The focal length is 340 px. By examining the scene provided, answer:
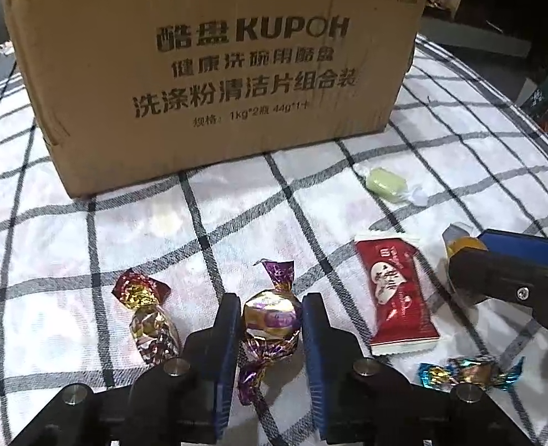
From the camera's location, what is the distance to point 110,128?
15.6 centimetres

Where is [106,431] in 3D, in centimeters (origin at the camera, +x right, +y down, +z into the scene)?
(-3.9, 5.0, 6.3)

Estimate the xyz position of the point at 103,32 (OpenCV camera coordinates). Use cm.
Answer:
(-7.3, -8.1, 11.6)

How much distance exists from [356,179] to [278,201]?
0.056m

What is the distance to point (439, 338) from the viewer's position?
142 millimetres

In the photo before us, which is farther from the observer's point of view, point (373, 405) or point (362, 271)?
point (362, 271)

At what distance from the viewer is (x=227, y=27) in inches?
5.51

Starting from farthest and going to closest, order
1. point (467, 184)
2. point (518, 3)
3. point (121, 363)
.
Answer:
1. point (518, 3)
2. point (467, 184)
3. point (121, 363)

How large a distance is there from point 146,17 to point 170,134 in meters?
0.069

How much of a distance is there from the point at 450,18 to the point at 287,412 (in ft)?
8.991

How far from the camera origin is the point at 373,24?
0.167 meters

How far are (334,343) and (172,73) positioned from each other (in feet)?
0.449

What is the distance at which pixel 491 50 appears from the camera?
225.4 centimetres

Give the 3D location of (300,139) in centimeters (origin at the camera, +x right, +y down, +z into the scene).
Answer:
(1.8, -5.6, 22.2)

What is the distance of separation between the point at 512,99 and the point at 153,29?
2.764m

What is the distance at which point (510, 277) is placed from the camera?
0.106 meters

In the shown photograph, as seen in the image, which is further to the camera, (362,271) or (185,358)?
(362,271)

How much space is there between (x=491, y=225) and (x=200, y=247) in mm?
191

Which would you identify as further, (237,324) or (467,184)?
(467,184)

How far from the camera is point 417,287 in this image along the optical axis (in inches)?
5.79

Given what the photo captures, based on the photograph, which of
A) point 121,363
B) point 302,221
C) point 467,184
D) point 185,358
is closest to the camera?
point 185,358

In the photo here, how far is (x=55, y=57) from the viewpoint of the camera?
11.3 centimetres

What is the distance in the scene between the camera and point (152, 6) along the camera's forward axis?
4.63 inches
